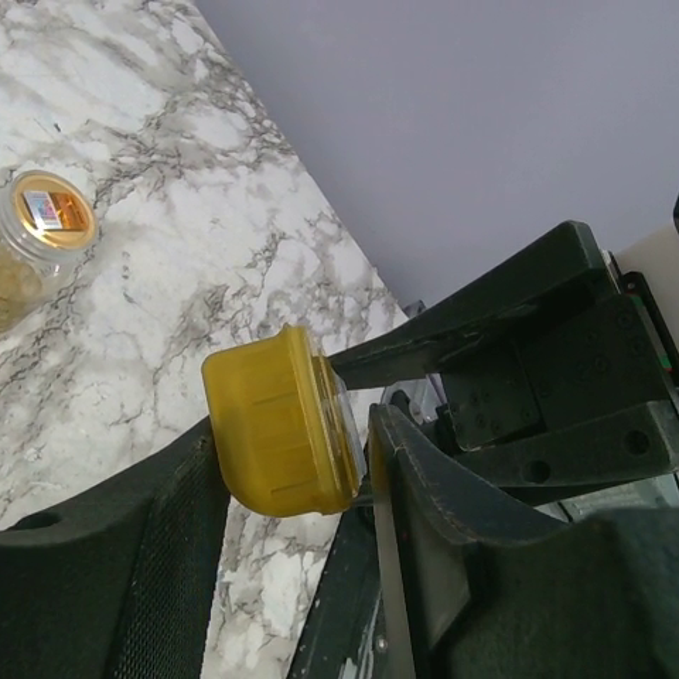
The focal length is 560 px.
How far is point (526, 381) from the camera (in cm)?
21.8
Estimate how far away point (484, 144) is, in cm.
67.7
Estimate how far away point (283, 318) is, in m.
0.524
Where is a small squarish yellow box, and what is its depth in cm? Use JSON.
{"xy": [287, 444], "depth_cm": 12.0}
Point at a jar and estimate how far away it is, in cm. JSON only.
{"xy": [14, 248], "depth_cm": 23.1}
